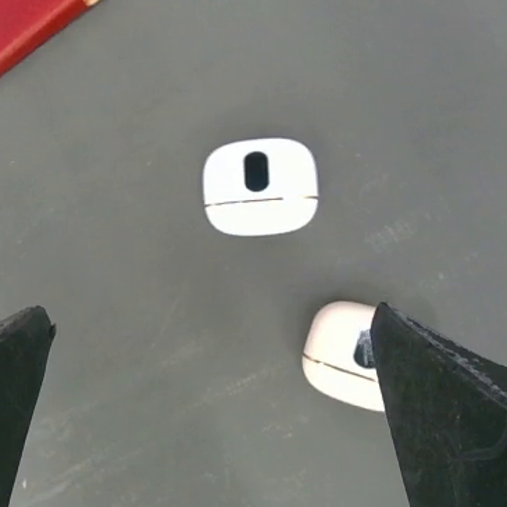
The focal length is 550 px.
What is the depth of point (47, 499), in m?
0.29
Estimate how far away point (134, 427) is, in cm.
28.3
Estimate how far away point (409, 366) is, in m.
0.12
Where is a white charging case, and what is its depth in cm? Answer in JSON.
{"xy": [260, 188], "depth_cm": 24.8}
